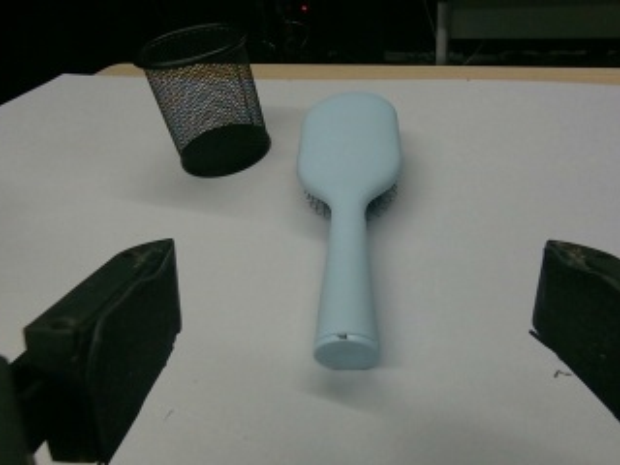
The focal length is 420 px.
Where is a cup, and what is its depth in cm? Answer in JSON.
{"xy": [192, 61], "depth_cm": 29.0}
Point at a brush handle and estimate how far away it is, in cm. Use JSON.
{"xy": [345, 341], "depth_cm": 18.2}
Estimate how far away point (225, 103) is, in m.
0.321
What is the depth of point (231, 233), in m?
0.295
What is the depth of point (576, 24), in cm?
138.7
